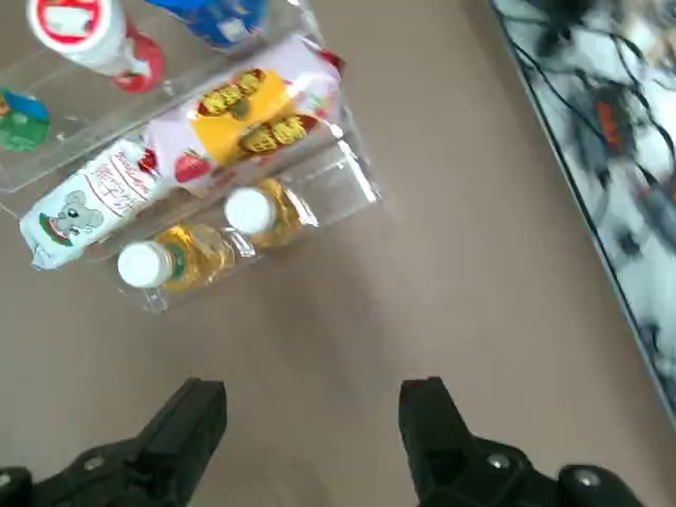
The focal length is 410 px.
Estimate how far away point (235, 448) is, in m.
0.522
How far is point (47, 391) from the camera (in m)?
0.528
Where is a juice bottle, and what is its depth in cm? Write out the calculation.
Pixel: (184, 259)
Edges: (177, 225), (177, 289)
Span in pixels = 289 - 225 = 64 px
True span ~ 6.6 cm
Distance = focal length * true span / span in pixels = 410 * 6.6 / 64 = 42.3 cm
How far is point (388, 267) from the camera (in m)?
0.500
